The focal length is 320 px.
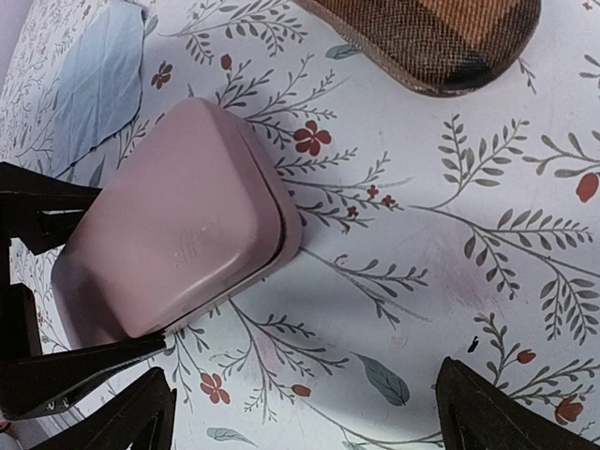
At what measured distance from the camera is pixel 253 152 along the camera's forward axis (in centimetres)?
10.4

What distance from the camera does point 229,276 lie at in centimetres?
9.4

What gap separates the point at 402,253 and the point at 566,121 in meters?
0.076

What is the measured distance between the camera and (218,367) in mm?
136

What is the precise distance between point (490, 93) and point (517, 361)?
0.092 meters

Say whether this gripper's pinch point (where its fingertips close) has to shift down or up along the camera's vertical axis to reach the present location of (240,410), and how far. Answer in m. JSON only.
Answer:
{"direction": "down", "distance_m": 0.035}

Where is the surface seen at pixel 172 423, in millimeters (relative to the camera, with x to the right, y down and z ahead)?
(-46, 71, 92)

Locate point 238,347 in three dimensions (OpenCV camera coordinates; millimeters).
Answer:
(-27, 54, 131)

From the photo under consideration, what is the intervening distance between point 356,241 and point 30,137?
1.217 ft

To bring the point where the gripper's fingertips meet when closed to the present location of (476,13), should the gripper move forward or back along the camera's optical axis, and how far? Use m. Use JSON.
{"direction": "back", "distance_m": 0.031}

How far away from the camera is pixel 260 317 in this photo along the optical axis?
0.126 m

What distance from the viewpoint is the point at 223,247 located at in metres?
0.093

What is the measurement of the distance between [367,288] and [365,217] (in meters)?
0.025

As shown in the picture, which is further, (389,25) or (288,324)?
(288,324)

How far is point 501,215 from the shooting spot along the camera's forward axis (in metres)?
0.090

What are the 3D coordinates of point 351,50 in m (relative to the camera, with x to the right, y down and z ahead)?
(0.019, -0.067, 0.111)

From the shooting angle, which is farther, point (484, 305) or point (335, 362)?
point (335, 362)

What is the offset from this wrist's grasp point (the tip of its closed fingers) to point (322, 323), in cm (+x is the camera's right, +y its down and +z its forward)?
(0.6, -1.5, 2.2)

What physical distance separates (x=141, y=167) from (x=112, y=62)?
5.48 inches

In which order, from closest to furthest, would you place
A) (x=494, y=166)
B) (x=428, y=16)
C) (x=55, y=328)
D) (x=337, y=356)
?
(x=428, y=16) → (x=494, y=166) → (x=337, y=356) → (x=55, y=328)

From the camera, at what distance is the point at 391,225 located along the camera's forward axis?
0.345 feet

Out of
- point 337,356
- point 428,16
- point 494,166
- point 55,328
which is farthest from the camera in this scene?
point 55,328

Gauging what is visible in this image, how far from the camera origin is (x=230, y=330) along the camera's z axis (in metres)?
0.133

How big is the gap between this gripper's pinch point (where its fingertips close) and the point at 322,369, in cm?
2.3

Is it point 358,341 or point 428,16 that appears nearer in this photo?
point 428,16

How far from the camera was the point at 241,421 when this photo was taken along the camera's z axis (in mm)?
131

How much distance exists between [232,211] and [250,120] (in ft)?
0.178
